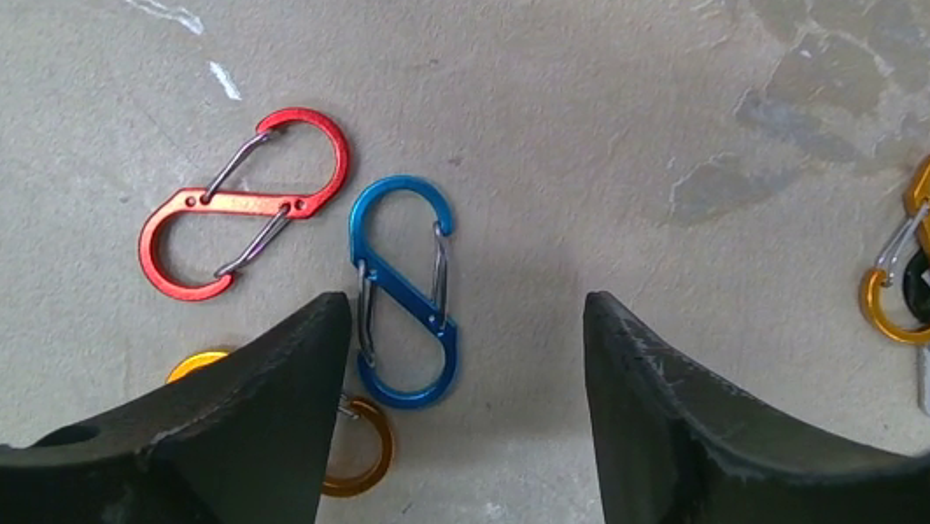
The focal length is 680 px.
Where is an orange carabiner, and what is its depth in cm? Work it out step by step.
Pixel: (191, 200)
Edges: (151, 283), (336, 125)
Apparent size = sqrt((336 - 151)^2 + (283 - 125)^2) = 243 px
Physical size: about 5.1 cm
Distance = focal length * physical size / apparent size = 680 * 5.1 / 243 = 14.3 cm
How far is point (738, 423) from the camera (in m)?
0.078
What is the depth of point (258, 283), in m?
0.150
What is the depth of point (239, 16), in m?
0.149
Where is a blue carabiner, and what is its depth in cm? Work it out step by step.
Pixel: (429, 311)
Edges: (399, 175), (407, 407)
Apparent size = sqrt((407 - 399)^2 + (407 - 175)^2) = 232 px
Physical size: about 5.1 cm
Distance = focal length * physical size / apparent size = 680 * 5.1 / 232 = 14.9 cm
